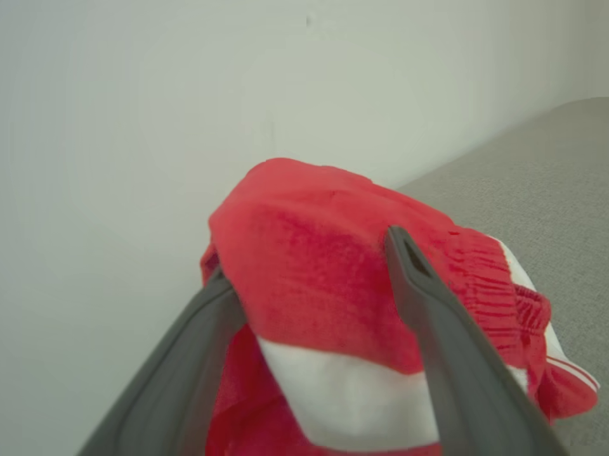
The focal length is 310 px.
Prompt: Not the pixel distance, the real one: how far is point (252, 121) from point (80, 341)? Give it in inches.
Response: 13.3 inches

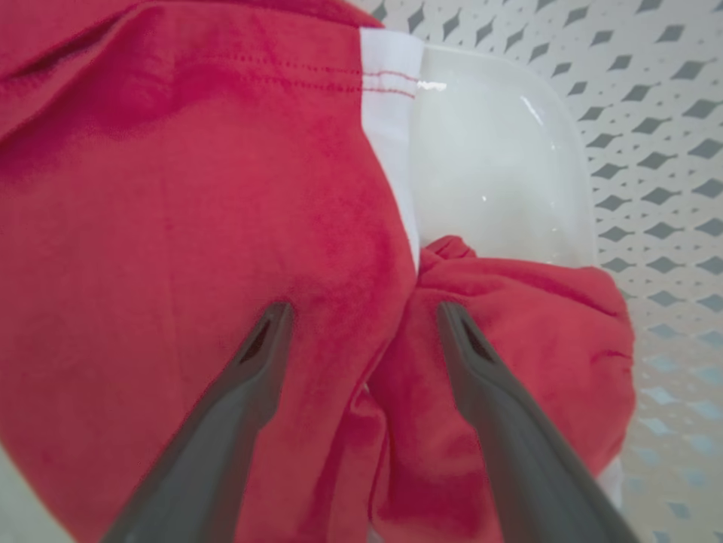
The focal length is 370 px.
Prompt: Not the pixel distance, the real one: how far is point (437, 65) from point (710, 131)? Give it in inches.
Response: 3.1 inches

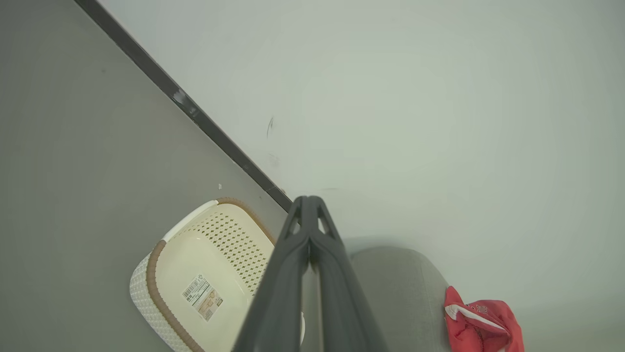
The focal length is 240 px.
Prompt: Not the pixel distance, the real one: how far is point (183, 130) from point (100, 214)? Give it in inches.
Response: 11.0 inches

